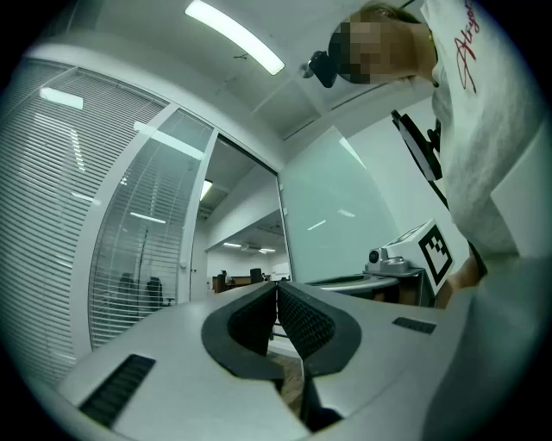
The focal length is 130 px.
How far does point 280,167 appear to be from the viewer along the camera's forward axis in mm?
1711

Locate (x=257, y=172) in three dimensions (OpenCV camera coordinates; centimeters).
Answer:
(-43.5, -109.8, 287.2)

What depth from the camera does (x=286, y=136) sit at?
2.498 m

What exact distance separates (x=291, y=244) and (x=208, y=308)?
47.56 inches

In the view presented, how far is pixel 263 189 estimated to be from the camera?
260.8 cm

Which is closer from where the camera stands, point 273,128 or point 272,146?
point 272,146

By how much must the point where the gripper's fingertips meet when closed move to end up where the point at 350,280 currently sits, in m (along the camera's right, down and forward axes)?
(0.095, 0.030, 0.047)

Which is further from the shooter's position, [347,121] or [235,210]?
[235,210]

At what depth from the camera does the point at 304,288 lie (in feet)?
0.293

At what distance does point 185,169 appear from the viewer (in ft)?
2.191

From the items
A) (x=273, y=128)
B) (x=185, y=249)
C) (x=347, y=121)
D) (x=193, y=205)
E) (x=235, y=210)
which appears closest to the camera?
(x=185, y=249)

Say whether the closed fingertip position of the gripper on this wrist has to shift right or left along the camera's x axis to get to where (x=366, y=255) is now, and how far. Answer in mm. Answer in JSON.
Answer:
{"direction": "right", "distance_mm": 602}

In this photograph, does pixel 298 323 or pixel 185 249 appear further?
pixel 185 249

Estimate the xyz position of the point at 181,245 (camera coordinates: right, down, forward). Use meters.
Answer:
(-0.457, 0.124, 0.541)

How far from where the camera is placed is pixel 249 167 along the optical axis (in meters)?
2.983

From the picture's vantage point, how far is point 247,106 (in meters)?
1.764

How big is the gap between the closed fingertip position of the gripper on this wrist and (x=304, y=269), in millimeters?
1065

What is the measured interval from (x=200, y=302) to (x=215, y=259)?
4712 millimetres

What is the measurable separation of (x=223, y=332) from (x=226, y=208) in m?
3.721

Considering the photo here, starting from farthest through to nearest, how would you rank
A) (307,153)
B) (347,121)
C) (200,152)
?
(347,121)
(307,153)
(200,152)

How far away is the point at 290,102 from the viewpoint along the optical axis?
5.967ft

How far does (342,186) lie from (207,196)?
3638 millimetres

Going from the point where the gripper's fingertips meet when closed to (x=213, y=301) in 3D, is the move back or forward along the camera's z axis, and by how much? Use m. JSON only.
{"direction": "back", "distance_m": 0.043}

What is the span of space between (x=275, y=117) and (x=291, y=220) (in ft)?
6.911

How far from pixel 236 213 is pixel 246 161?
1.247m

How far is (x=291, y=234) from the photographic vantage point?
4.118 ft

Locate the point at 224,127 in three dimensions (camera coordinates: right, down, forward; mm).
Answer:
(-517, -937, 1089)
